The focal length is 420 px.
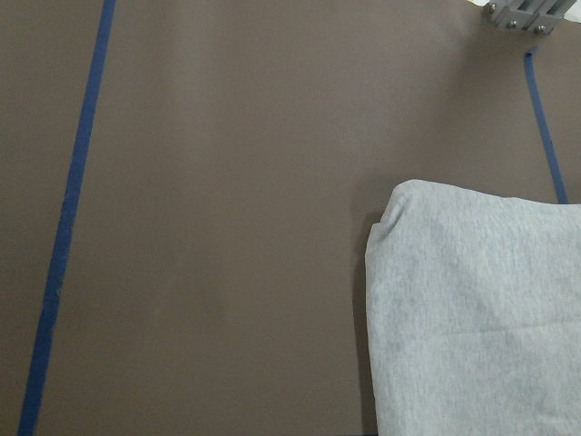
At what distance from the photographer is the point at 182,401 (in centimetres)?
25.7

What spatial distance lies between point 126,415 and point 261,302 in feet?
0.344

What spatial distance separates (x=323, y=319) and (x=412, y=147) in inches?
6.52

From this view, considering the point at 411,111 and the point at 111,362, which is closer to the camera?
the point at 111,362

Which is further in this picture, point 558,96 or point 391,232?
point 558,96

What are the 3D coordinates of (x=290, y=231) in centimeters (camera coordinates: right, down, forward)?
(-0.1, 0.8, 31.0)

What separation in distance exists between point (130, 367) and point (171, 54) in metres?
0.243

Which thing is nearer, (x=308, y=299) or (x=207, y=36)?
(x=308, y=299)

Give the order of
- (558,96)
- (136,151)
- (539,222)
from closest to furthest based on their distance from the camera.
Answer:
1. (136,151)
2. (539,222)
3. (558,96)

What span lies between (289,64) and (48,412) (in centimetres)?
30.7

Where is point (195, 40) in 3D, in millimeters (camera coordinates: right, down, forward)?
(-80, -152, 356)

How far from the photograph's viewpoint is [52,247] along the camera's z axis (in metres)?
0.276

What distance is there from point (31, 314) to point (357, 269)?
21.6 centimetres

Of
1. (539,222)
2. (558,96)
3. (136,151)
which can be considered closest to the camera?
(136,151)

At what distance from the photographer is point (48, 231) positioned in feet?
0.918

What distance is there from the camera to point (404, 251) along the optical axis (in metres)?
0.301

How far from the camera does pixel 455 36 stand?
41.2 centimetres

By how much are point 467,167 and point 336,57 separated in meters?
0.150

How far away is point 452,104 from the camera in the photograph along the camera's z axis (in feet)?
1.248

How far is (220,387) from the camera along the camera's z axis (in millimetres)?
263

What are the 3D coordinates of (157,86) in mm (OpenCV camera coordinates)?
(-105, -106, 334)

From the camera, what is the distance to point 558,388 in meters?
0.302

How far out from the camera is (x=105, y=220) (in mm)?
289
